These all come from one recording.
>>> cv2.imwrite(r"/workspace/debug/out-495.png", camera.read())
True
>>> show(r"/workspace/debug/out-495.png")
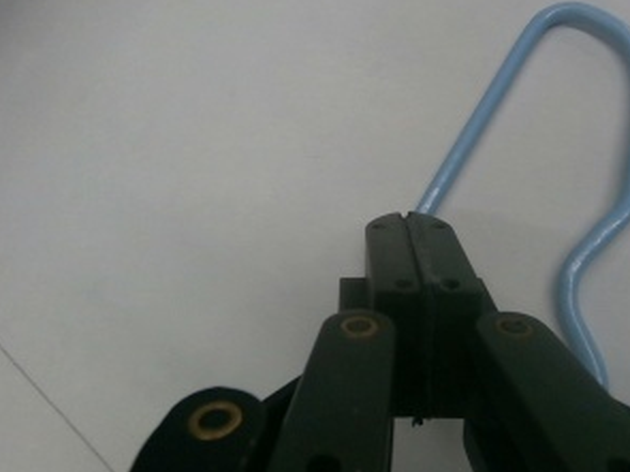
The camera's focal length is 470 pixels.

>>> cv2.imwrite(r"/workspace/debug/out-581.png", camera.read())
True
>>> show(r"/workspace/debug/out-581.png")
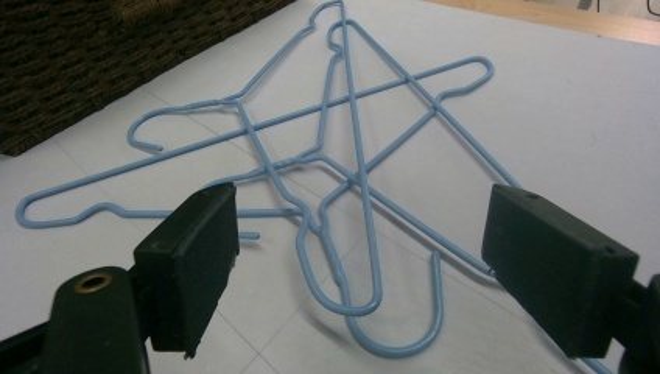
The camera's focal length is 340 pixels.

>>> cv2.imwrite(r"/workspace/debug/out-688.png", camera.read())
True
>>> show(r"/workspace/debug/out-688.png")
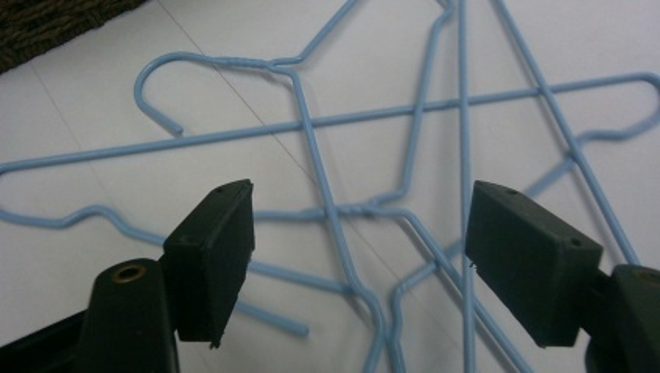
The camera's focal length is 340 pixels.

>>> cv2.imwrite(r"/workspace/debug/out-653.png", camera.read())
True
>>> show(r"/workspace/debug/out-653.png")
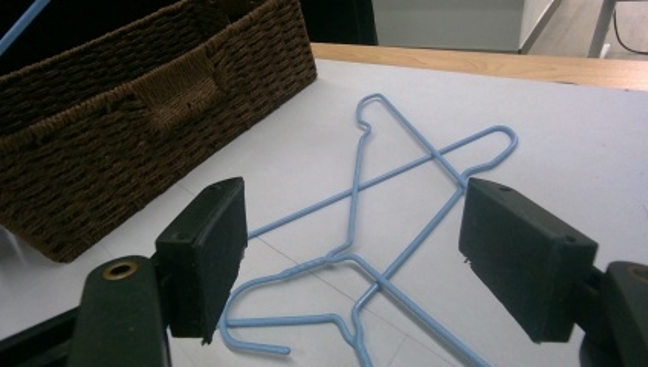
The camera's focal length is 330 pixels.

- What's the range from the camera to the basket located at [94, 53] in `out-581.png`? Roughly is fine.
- About 30 cm from the camera.
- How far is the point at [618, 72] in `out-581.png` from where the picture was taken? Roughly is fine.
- The camera is 28 cm from the point at [618, 72] in `out-581.png`.
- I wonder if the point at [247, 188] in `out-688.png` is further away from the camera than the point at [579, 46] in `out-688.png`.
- Nope
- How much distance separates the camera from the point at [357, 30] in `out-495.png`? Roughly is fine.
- Around 13 cm.
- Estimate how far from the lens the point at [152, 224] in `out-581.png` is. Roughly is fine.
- The camera is 23 cm from the point at [152, 224] in `out-581.png`.
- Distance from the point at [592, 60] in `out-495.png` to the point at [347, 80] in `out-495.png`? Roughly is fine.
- It comes to 6 cm.
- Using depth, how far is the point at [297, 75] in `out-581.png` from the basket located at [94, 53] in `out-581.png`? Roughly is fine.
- About 18 cm, straight-line.
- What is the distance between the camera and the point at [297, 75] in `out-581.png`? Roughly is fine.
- Maybe 33 cm.
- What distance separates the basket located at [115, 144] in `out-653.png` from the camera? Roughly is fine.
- Depth: 31 cm.
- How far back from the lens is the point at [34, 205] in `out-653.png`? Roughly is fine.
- Roughly 28 cm.
